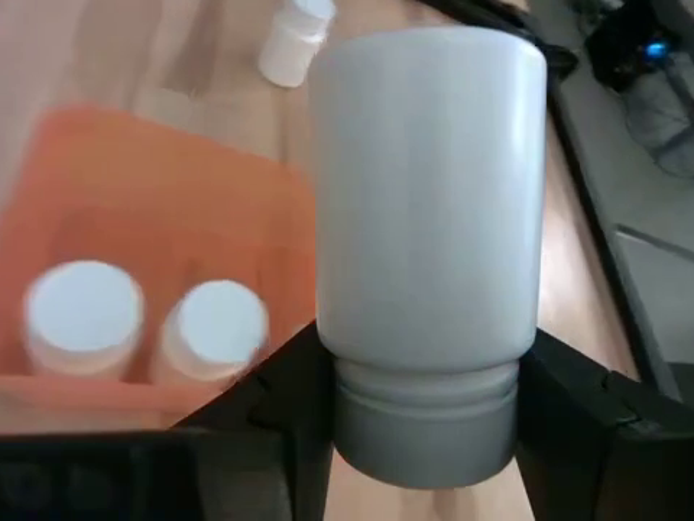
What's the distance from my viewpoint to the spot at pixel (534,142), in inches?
3.1

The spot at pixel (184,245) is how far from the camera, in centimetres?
28.5

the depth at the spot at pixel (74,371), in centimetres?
17.5

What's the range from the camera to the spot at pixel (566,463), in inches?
2.7

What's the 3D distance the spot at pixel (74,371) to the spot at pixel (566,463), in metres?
0.168

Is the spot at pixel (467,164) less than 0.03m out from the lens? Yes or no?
No.

